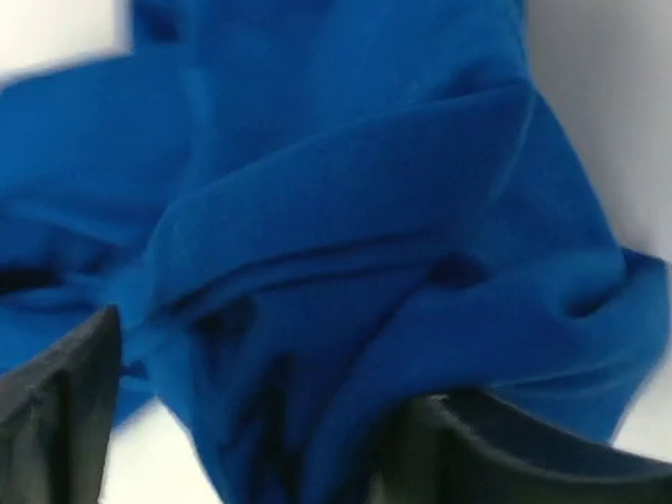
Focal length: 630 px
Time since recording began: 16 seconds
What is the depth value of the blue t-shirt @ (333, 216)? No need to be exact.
The blue t-shirt @ (333, 216) sits about 4 inches away.
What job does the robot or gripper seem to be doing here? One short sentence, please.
It seems to be handling a piece of cloth, perhaps to fold or straighten it.
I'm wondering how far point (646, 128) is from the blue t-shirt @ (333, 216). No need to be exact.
Roughly 4 inches in a straight line.
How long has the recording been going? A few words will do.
16 seconds
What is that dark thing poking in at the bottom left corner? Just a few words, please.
Probably a gripper finger
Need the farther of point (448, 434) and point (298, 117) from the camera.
Point (298, 117).
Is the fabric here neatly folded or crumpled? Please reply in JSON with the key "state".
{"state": "crumpled"}
